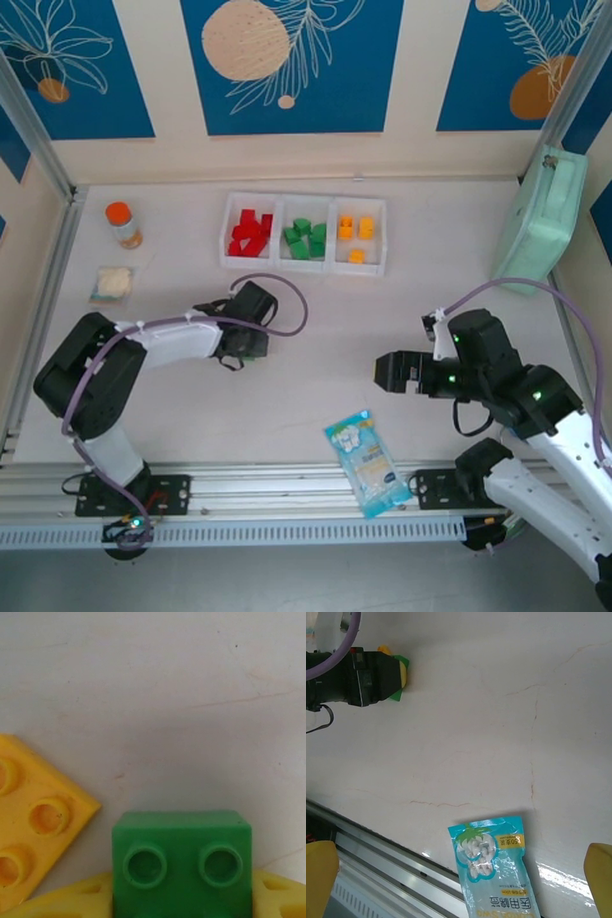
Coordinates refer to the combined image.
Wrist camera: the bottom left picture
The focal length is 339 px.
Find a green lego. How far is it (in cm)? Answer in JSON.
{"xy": [181, 886], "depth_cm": 7.5}
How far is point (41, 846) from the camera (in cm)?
8.4
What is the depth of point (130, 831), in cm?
7.5
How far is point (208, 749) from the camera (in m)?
0.094
